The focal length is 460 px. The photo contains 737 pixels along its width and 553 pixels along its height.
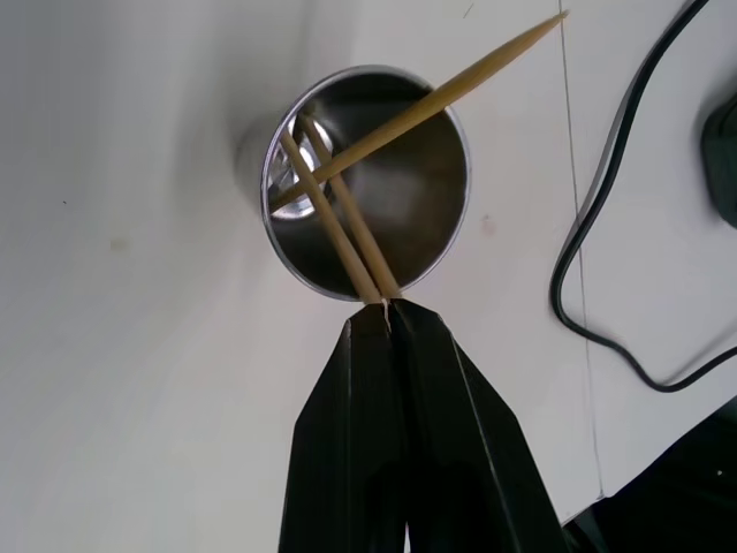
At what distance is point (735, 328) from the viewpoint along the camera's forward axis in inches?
16.35

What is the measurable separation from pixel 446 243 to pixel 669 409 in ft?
1.264

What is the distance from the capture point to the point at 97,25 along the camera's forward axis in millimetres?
162

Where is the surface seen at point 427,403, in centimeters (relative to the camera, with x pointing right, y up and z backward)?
(0.9, -1.8, -6.5)

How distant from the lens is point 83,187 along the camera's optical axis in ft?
0.573

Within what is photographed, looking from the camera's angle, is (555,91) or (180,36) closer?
(180,36)

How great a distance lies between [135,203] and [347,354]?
146mm

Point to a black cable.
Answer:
(589, 218)

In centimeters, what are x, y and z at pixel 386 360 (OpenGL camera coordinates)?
(0.4, -1.4, -7.5)

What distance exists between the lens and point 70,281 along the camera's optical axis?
0.598 feet

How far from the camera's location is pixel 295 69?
19.5cm

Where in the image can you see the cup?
[365, 181]

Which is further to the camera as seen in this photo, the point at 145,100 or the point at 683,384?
the point at 683,384

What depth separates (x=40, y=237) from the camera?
174 millimetres

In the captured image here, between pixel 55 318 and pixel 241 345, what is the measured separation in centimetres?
7.7

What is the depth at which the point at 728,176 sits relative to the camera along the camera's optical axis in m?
0.304

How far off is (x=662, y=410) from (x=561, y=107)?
0.304 m

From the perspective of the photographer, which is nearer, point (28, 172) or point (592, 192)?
point (28, 172)

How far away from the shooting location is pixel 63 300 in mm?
183
